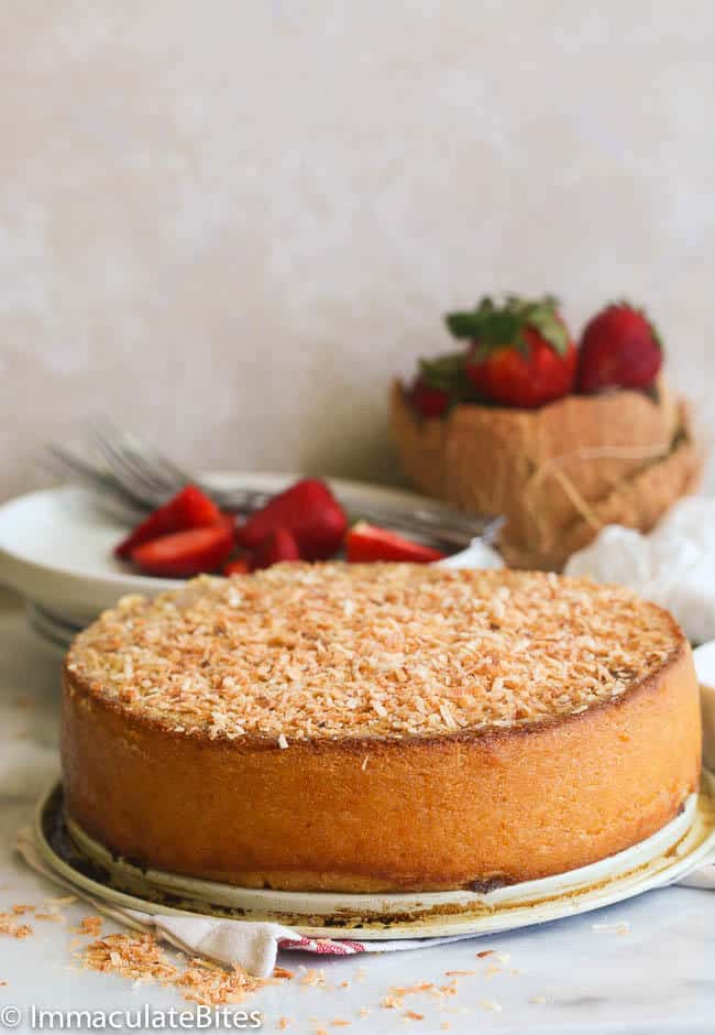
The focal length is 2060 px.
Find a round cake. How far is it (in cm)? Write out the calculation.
Position in the image: (378, 726)
Edge pixels: (62, 734), (695, 721)
Apparent span = √((695 - 62)² + (734 - 721)²) = 633 px
True span ≈ 23.1 cm
Depth = focal length · true span / apparent span = 2060 · 23.1 / 633 = 75.2 cm
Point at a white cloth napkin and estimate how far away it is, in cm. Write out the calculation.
Position in the image: (215, 929)
Edge pixels: (20, 853), (472, 936)
Apparent span = √((472 - 20)² + (936 - 853)²) = 460 px
True span ≈ 16.0 cm
Depth = focal length · true span / apparent span = 2060 · 16.0 / 460 = 71.7 cm
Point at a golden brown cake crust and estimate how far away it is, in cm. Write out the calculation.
Position in the image: (388, 788)
Edge pixels: (67, 806), (696, 771)
Apparent span = √((696 - 67)² + (806 - 771)²) = 630 px
True span ≈ 22.4 cm
Depth = focal length · true span / apparent span = 2060 · 22.4 / 630 = 73.2 cm
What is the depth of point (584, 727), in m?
0.73
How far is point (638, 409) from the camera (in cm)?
108.3
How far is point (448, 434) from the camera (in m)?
1.08
